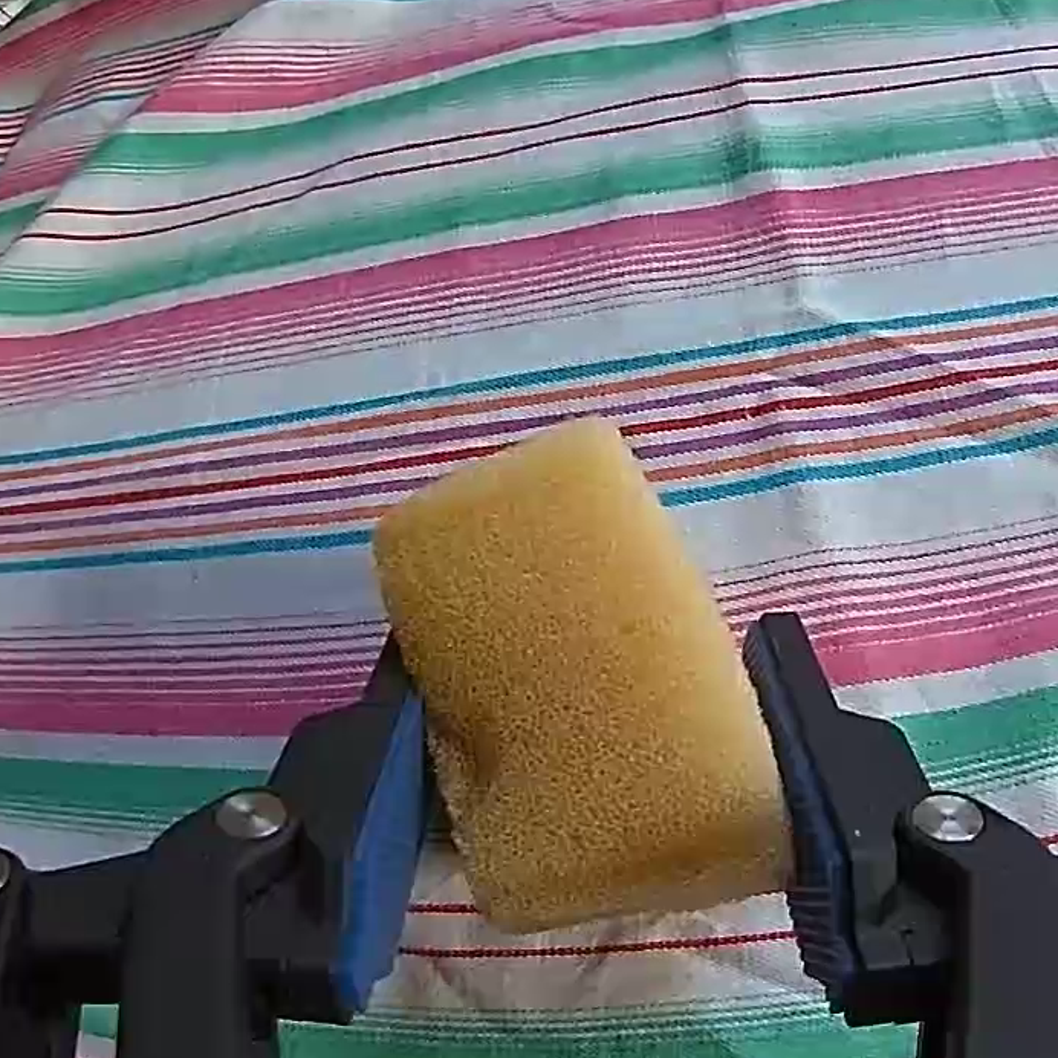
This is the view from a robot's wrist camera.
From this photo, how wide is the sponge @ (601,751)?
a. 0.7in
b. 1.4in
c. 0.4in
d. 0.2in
b
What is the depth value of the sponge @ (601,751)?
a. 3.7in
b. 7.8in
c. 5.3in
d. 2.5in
a
